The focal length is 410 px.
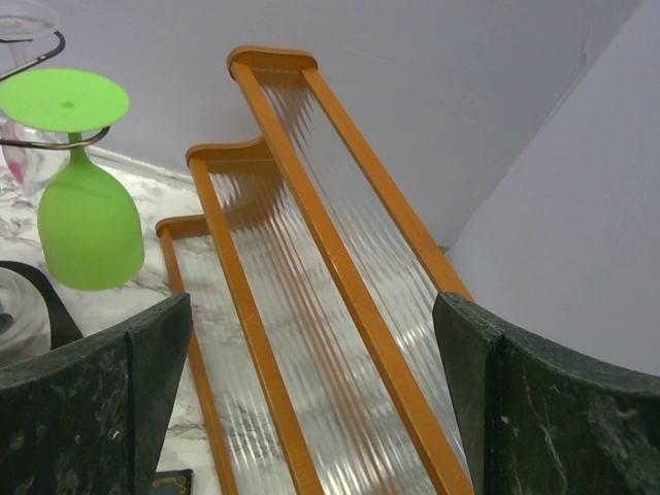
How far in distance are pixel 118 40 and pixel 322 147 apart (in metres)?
0.38

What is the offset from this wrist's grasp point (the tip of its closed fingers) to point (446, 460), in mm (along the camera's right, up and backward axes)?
(72, -103, -81)

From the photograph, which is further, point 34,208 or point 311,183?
point 34,208

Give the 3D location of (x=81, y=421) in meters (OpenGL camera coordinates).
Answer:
(-0.050, -0.034, -0.080)

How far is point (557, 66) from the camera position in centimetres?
54.0

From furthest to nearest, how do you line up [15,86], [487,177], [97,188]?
[487,177] → [97,188] → [15,86]

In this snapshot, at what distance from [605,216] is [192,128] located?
60.2 centimetres

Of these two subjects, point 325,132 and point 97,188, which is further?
point 325,132

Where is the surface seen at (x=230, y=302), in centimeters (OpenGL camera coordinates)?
(-14.7, -7.7, -59.0)

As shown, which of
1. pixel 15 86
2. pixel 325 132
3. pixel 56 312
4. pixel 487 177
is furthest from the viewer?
pixel 487 177

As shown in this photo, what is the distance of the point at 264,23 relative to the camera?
0.54m

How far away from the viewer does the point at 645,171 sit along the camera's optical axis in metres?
0.41

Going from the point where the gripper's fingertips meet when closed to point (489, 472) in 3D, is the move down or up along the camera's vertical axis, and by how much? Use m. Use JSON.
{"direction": "down", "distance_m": 0.038}

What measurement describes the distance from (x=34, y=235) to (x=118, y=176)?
0.534ft

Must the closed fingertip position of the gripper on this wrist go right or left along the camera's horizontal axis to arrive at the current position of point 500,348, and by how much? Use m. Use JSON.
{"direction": "right", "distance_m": 0.046}

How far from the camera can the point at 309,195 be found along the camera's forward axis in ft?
1.12

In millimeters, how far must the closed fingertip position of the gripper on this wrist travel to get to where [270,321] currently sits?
455

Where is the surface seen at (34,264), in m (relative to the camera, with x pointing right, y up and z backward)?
(-0.399, -0.020, -0.539)

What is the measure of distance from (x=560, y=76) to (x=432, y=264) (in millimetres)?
404

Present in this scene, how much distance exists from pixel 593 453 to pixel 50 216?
362mm

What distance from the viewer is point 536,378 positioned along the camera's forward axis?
0.258 ft

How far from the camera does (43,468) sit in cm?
7.0

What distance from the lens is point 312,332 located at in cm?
59.3

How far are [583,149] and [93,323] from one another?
664 mm

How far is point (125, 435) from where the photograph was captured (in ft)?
0.32

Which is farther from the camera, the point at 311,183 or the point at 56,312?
the point at 56,312

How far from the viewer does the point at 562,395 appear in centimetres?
7.0
